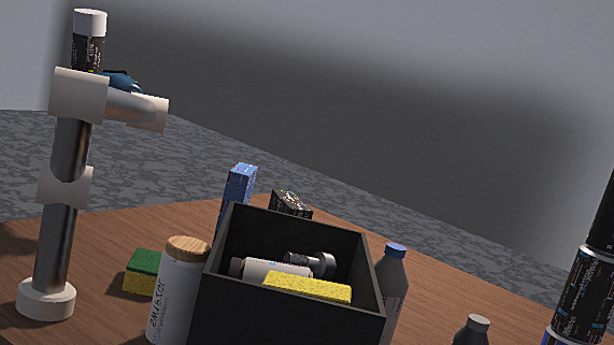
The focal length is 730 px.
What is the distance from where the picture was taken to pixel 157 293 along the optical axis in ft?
2.991

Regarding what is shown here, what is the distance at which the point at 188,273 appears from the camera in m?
0.895

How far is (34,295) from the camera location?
2.954 feet

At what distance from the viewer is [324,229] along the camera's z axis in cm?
105.4

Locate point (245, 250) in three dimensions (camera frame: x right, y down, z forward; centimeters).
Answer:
(-9.0, 11.5, 106.1)

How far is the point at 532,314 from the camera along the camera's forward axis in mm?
1434

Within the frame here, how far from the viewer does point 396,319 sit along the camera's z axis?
3.495 ft

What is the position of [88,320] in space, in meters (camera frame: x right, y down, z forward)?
(-0.290, 0.197, 0.944)

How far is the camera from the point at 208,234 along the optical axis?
140.1cm

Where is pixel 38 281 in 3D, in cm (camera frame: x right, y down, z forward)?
(-34.5, 13.9, 91.0)

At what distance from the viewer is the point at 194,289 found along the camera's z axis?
0.907 m

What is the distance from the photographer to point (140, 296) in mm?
1059
